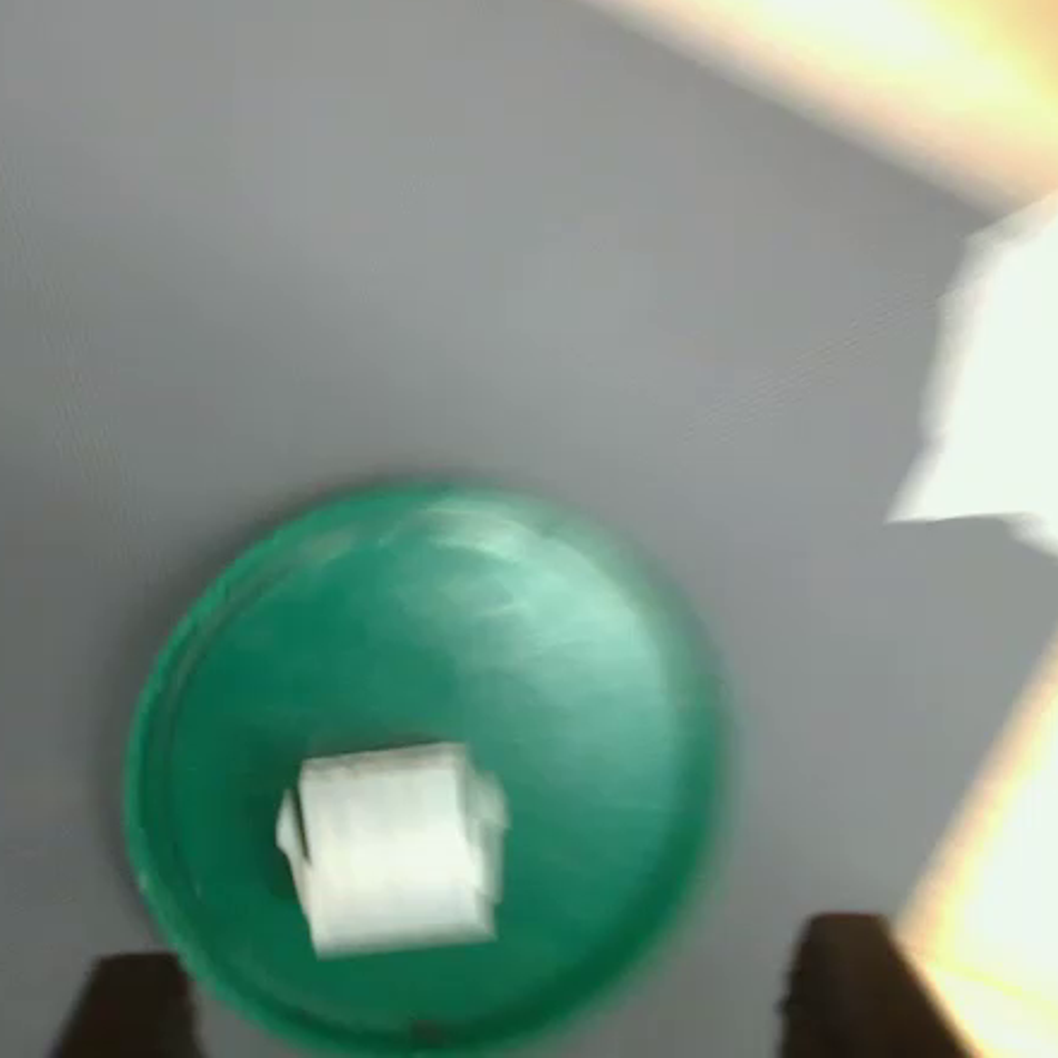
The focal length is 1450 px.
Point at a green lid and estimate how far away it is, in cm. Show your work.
Position in the image: (404, 615)
Endpoints: (130, 749), (719, 791)
Apparent size = √((719 - 130)² + (791 - 749)²) = 590 px
Physical size ≈ 9.4 cm
Depth = focal length · physical size / apparent size = 1450 · 9.4 / 590 = 23.1 cm
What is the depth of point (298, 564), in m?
0.23
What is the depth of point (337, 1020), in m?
0.24
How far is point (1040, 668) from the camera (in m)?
0.24
